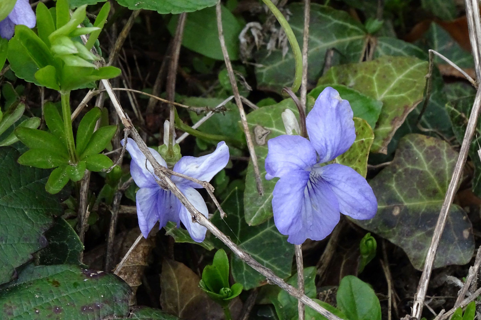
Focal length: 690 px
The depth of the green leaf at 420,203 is 12 centimeters.
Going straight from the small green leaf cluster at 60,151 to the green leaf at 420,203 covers 6 centimeters.
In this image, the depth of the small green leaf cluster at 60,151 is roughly 10 centimeters.
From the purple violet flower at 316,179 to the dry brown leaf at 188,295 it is 3 centimeters.
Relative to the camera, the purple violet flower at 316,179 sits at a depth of 10 centimeters.
